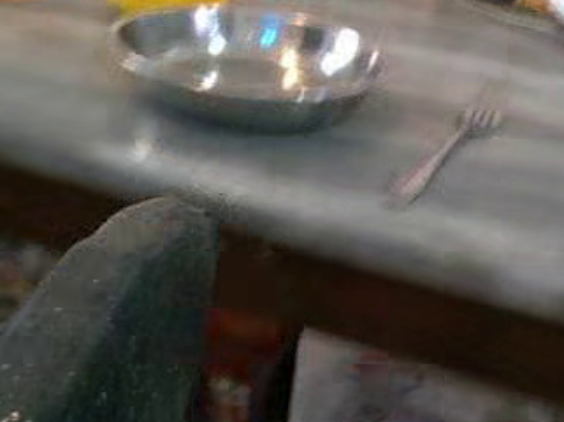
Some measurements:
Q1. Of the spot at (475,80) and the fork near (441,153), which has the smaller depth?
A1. That would be the fork near (441,153).

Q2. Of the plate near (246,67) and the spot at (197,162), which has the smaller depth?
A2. That would be the spot at (197,162).

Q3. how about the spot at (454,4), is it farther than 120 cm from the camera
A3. Nope

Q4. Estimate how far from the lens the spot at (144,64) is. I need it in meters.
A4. 0.386 m.

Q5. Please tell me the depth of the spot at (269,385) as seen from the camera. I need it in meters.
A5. It's 1.069 m away.

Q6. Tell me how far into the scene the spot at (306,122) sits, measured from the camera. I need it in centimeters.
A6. It's roughly 38.1 cm from the lens.

